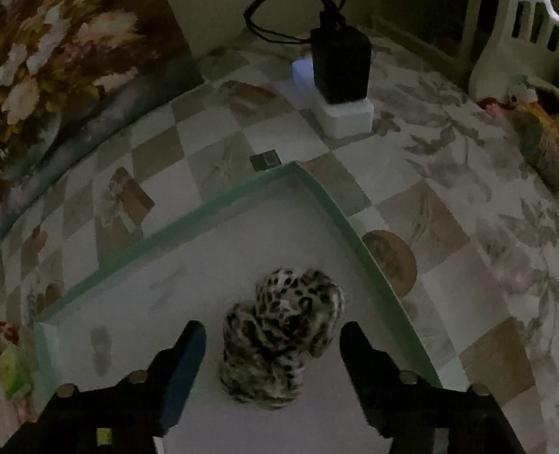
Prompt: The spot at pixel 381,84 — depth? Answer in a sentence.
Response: The spot at pixel 381,84 sits 278 mm from the camera.

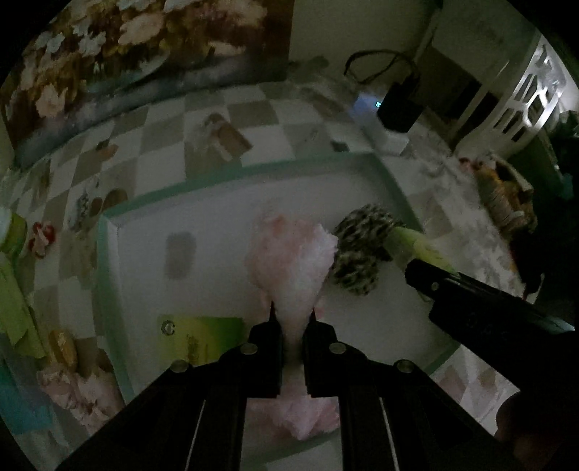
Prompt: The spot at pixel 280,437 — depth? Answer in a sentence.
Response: The spot at pixel 280,437 sits 134 mm from the camera.

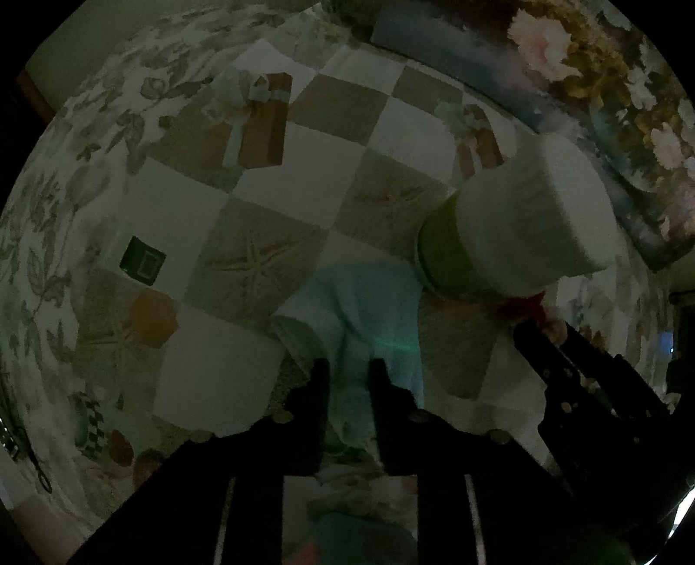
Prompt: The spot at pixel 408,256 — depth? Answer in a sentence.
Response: The spot at pixel 408,256 sits 153 mm from the camera.

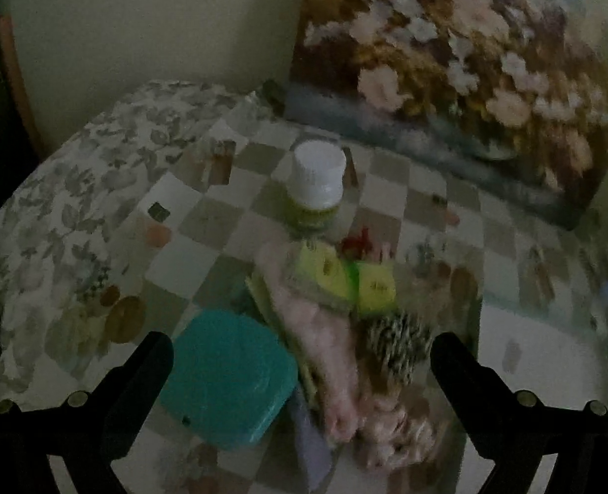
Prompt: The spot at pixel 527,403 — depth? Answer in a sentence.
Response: The spot at pixel 527,403 sits 59 mm from the camera.

